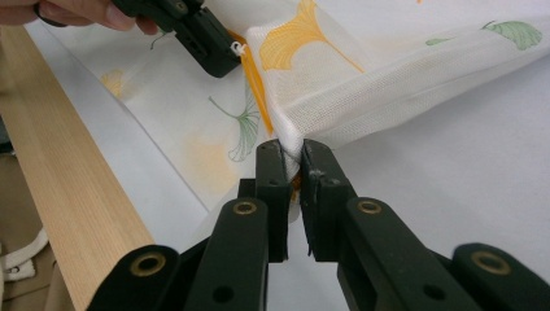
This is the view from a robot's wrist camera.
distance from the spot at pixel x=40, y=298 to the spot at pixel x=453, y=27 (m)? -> 0.352m
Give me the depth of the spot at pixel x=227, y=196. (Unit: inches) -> 7.0in
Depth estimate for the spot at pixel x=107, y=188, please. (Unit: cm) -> 22.1cm
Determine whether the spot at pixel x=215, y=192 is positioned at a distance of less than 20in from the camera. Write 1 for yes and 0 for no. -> 1
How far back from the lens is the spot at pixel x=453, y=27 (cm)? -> 19.4cm
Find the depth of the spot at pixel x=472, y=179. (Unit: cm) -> 15.5cm
